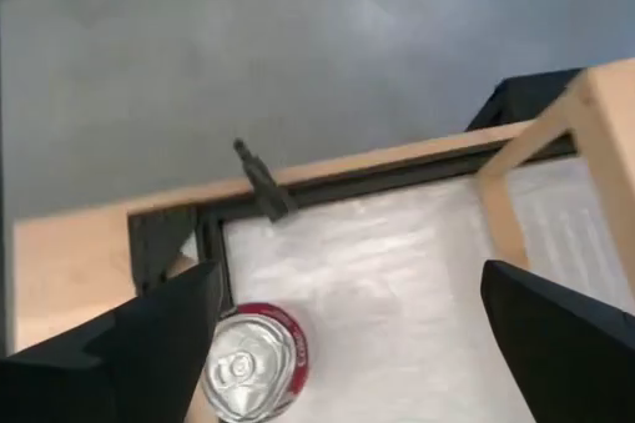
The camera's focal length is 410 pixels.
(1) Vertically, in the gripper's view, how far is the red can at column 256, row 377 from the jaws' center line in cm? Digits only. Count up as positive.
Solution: -12.4
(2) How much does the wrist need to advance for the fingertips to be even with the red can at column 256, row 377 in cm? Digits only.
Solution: 9.6
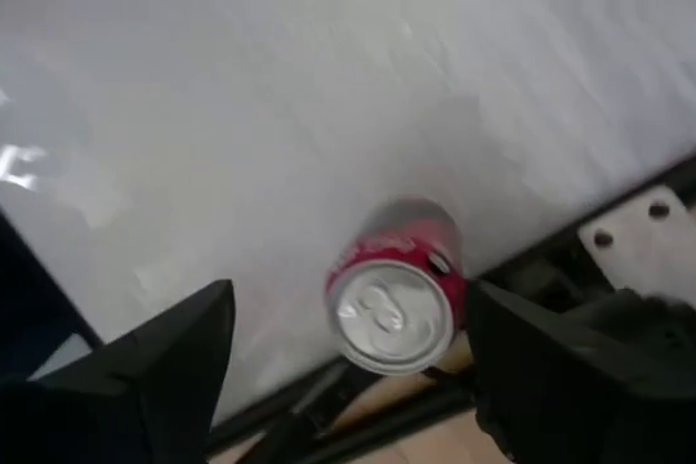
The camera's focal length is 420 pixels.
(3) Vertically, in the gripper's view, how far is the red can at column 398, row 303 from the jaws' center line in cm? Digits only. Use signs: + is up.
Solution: -3.6
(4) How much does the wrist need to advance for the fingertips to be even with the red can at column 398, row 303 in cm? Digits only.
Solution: 6.1
